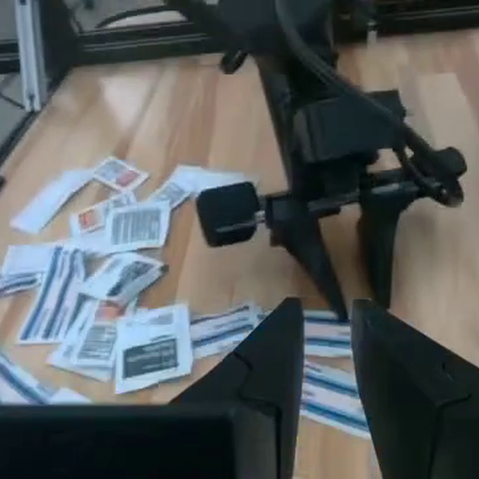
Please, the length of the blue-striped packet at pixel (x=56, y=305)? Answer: approx. 8 centimetres
